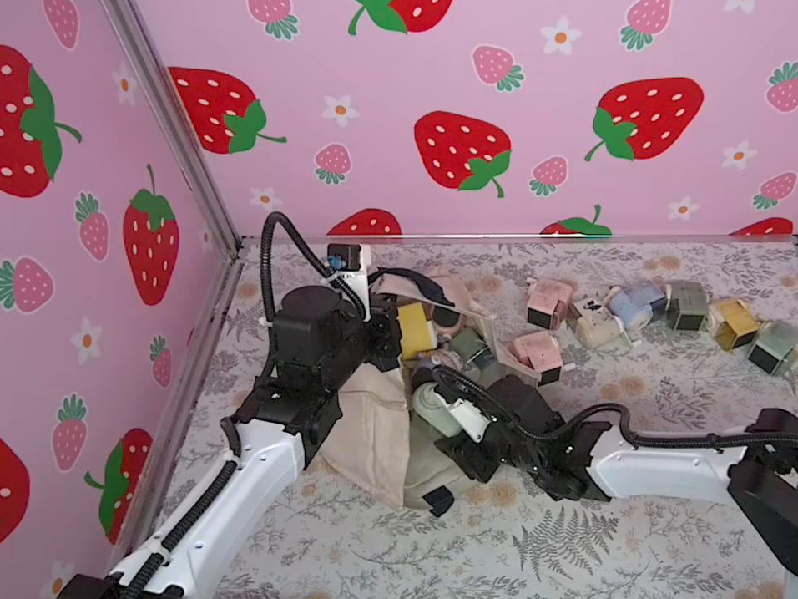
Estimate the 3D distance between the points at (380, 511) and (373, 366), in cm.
23.1
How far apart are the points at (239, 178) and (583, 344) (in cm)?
71.3
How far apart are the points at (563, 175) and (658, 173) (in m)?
0.180
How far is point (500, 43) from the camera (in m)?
0.967
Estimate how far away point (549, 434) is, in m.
0.698
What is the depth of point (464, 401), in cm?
76.4
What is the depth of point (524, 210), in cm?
121.6
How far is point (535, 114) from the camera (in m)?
1.066
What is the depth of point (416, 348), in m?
0.947
